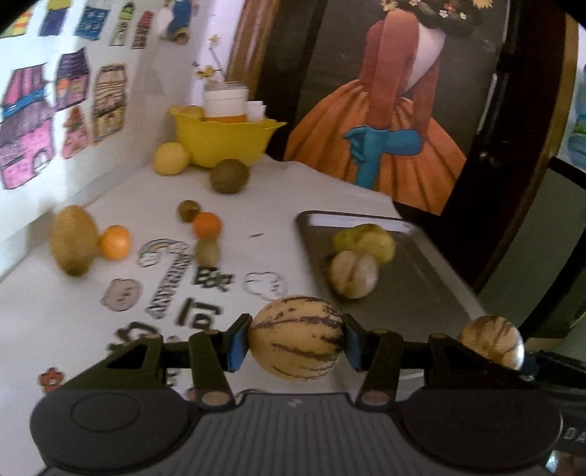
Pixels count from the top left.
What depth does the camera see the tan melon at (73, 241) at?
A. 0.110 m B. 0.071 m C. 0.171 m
C.
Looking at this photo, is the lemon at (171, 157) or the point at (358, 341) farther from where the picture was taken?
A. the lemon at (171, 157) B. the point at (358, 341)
A.
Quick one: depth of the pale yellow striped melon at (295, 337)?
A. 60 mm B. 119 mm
B.
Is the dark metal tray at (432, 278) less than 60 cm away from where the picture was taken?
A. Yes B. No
A.
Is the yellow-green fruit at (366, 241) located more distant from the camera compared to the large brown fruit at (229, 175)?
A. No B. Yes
A.
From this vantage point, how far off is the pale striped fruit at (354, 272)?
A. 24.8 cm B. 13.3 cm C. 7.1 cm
A.
